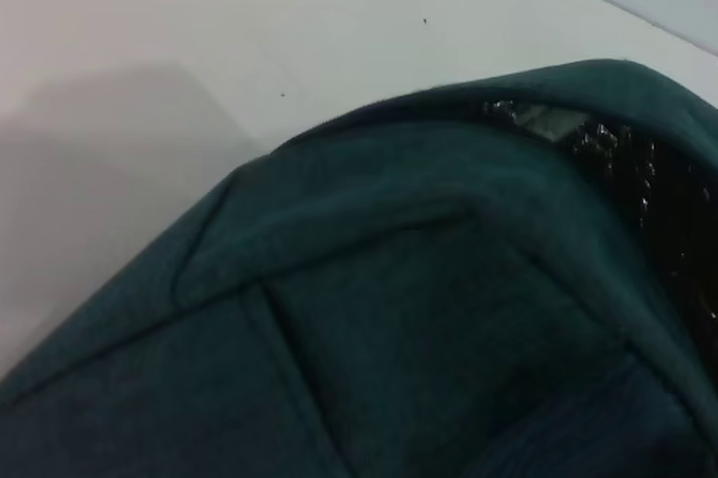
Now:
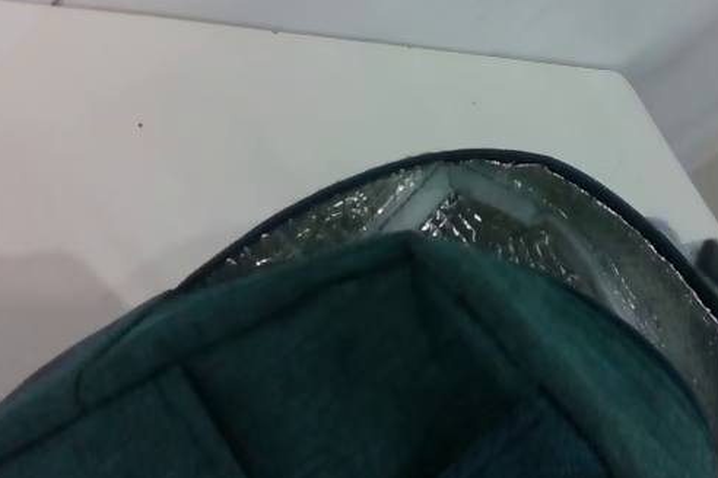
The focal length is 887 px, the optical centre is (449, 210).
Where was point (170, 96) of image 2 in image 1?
[450, 1]
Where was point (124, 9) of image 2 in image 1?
out of view
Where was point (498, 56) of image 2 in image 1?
out of view
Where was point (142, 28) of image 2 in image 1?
out of view
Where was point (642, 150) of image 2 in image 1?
out of view
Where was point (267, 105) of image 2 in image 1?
[524, 37]
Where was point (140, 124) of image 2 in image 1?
[423, 18]
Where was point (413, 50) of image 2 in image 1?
[655, 29]
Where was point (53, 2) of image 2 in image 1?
out of view
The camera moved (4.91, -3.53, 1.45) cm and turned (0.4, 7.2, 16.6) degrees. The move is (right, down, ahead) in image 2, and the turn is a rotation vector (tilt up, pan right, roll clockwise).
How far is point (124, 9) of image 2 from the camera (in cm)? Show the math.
In image 1: out of view, so can't triangulate
Estimated depth ≈ 43.2 cm
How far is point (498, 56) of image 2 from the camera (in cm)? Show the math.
In image 1: out of view, so can't triangulate
Estimated depth ≈ 72.4 cm
